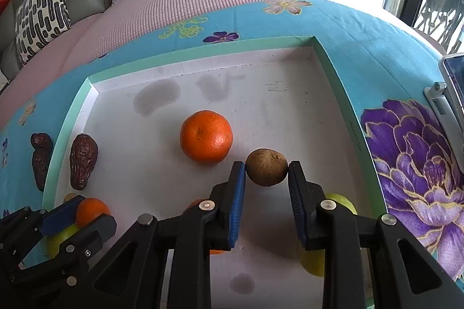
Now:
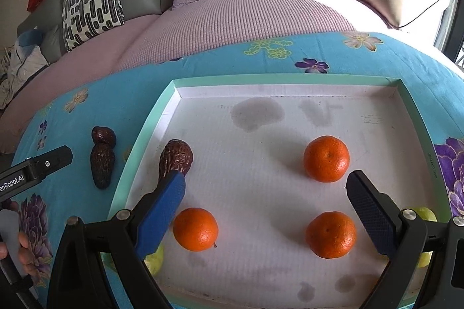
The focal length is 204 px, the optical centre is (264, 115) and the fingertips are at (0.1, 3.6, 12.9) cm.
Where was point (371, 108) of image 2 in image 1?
[280, 74]
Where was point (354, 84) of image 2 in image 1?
[258, 50]
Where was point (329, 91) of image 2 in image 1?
[231, 61]
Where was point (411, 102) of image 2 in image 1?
[326, 61]
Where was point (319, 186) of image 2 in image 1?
[205, 168]
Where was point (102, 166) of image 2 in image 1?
[40, 169]
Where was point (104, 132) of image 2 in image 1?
[40, 138]
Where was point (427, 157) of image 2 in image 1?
[348, 126]
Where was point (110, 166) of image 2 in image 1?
[47, 169]
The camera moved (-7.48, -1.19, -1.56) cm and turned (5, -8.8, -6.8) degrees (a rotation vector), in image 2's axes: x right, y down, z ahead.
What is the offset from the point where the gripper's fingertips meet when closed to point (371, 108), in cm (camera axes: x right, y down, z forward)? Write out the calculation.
Match in image 1: (280, 74)
Lens distortion: too large to triangulate
Depth by eye ≈ 21.6 cm
Right of the camera ≈ 12.6 cm
Down from the camera ≈ -0.8 cm
From the fingertips = (right, down, depth) - fingertips = (12.6, -0.8, 21.6) - (0.1, 3.6, 12.9) = (12.5, -4.4, 8.7) cm
Between the fingers? no
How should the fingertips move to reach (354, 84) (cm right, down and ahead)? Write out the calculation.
Match in image 1: (258, 50)
Lens distortion: too large to triangulate
Depth by eye ≈ 22.1 cm
Right of the camera ≈ 10.6 cm
Down from the camera ≈ -3.6 cm
From the fingertips = (right, down, depth) - fingertips = (10.6, -3.6, 22.1) - (0.1, 3.6, 12.9) = (10.5, -7.2, 9.2) cm
Between the fingers? no
